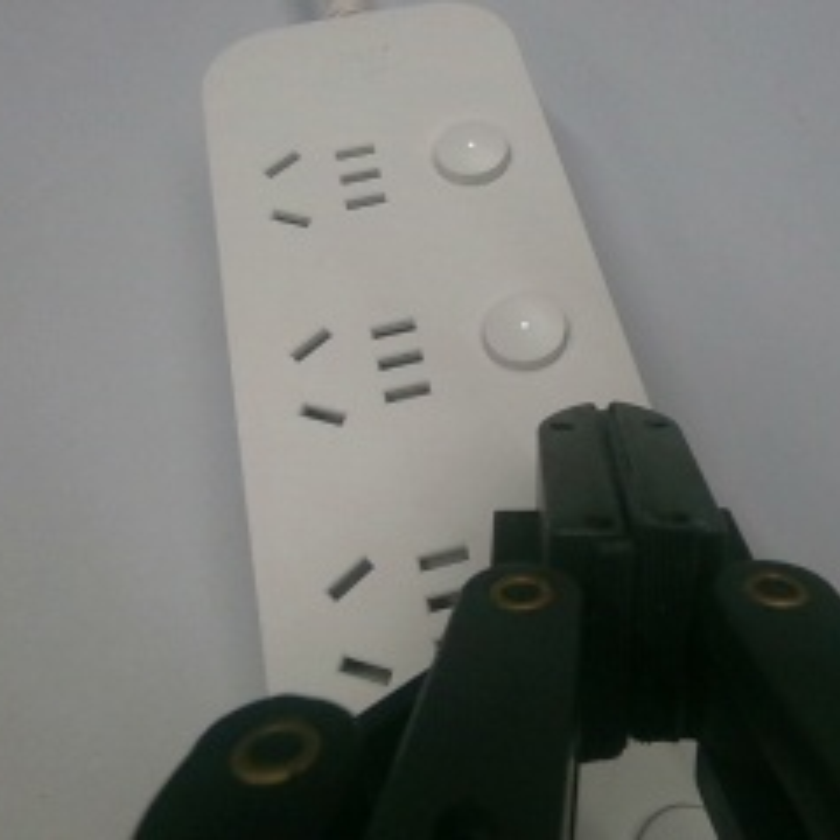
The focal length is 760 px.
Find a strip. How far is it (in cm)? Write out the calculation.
Pixel: (358, 264)
Endpoints: (233, 375), (622, 329)
Size in the image = √((622 - 233)² + (375 - 329)²) = 392 px
Physical size ≈ 6.7 cm
Distance = focal length × physical size / size in the image = 760 × 6.7 / 392 = 13.0 cm
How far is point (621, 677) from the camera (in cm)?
7.6
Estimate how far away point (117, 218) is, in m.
0.181
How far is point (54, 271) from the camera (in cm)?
17.5
